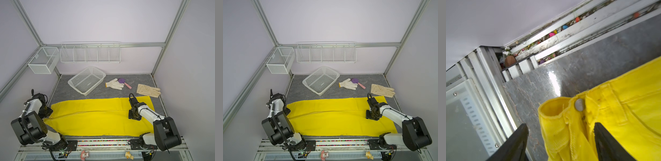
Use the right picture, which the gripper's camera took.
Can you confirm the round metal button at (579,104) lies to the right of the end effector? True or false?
True.
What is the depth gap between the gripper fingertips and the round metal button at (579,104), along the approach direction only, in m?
0.039
